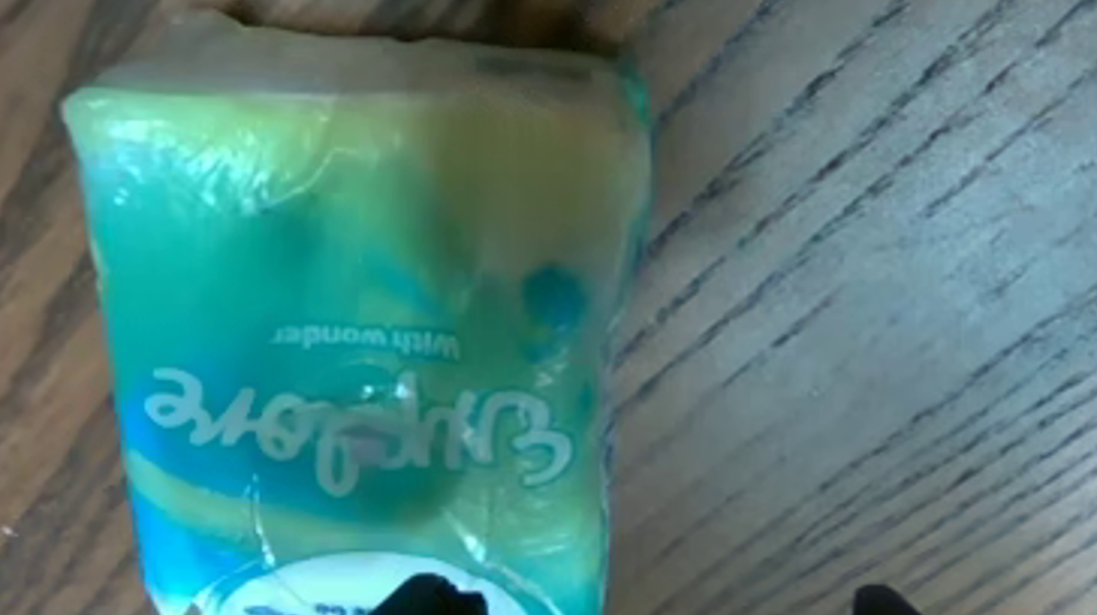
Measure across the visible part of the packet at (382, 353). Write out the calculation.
Real span ≈ 5.0 cm
Edge pixels: (102, 324), (606, 377)
Span in the image = √((606 - 102)² + (377 - 324)²) = 507 px
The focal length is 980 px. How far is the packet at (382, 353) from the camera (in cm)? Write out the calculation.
Distance = focal length × real span / span in the image = 980 × 5.0 / 507 = 9.7 cm
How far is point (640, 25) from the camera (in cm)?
10.9
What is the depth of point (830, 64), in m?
0.112
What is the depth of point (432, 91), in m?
0.091
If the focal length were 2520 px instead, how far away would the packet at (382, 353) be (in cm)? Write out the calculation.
Distance = focal length × real span / span in the image = 2520 × 5.0 / 507 = 24.9 cm
